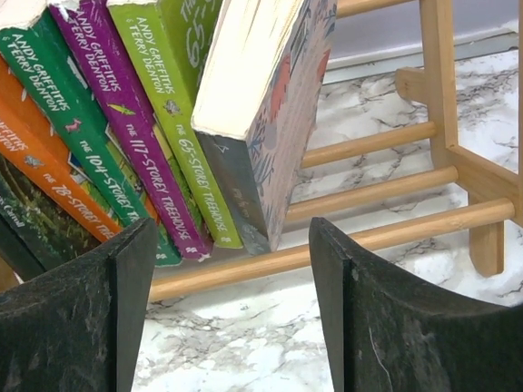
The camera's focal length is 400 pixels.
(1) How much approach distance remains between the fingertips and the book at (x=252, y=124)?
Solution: About 33 millimetres along the axis.
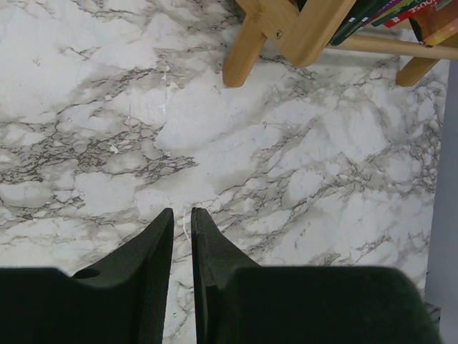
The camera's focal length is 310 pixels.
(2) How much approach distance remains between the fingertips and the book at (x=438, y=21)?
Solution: About 262 millimetres along the axis.
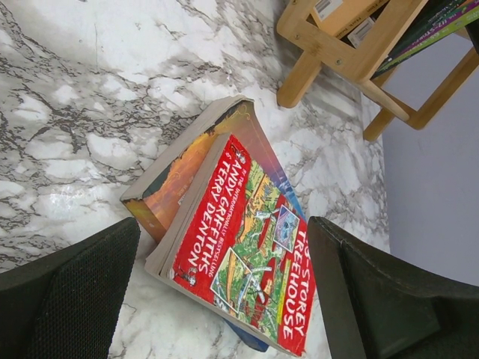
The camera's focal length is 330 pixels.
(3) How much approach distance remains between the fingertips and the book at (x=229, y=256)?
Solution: About 40 millimetres along the axis.
